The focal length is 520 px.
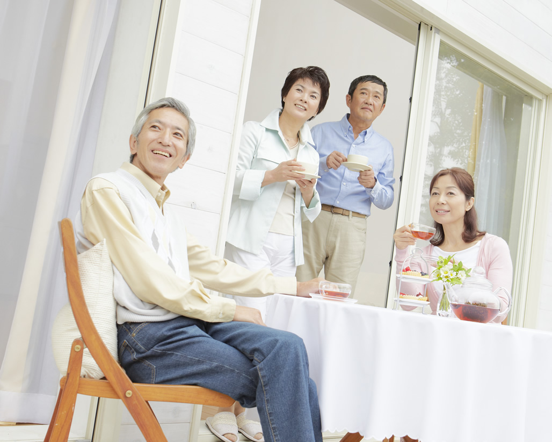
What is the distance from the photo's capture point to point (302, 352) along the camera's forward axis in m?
1.29

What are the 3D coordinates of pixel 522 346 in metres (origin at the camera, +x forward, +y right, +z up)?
(1.20, 0.57, -0.29)

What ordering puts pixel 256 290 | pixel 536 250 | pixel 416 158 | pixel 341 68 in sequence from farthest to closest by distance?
pixel 341 68
pixel 536 250
pixel 416 158
pixel 256 290

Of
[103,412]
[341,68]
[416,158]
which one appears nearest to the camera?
[103,412]

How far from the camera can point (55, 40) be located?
2186 mm

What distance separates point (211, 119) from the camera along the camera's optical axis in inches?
97.0

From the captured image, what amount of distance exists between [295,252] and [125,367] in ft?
4.38

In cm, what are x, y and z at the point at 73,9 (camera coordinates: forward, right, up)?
(223, -87, 91)

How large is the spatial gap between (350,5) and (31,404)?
3032 mm

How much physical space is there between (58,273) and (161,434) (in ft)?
3.72

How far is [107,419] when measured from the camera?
2.17m

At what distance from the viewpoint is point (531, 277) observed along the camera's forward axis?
4398 mm

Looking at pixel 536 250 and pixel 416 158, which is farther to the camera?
pixel 536 250

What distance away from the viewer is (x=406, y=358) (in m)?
1.25

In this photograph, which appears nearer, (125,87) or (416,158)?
(125,87)

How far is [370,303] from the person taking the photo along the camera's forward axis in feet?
15.7

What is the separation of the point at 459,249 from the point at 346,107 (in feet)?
11.0

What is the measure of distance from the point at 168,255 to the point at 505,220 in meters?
3.62

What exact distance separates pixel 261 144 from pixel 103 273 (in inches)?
59.0

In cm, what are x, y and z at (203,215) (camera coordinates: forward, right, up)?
(243, -34, 3)

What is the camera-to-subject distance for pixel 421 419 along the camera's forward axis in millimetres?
1220

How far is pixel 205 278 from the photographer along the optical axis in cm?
183

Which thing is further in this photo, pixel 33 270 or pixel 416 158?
pixel 416 158
